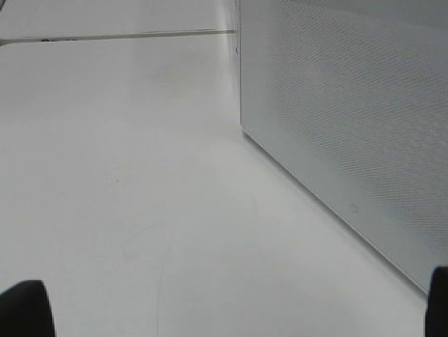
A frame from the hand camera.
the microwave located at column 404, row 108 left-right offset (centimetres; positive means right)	+11.6
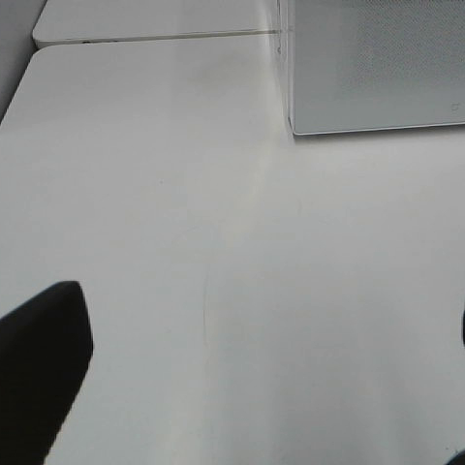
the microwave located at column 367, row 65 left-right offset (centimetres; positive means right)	+9.4
